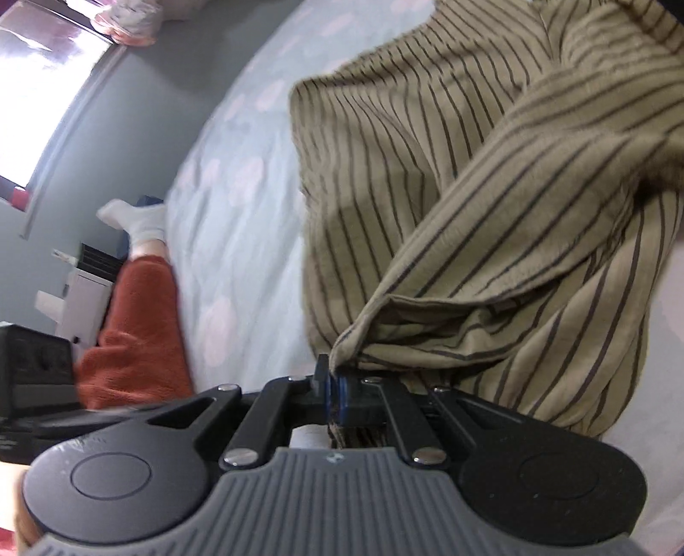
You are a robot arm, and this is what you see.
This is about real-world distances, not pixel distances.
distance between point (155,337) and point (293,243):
245 millimetres
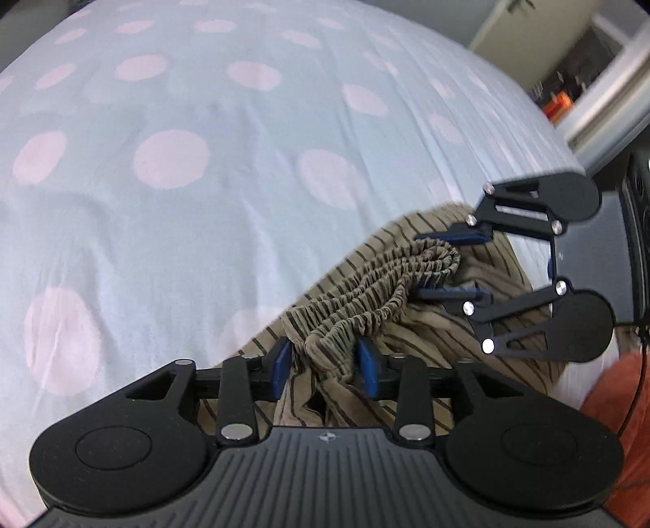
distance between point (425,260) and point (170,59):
409 millimetres
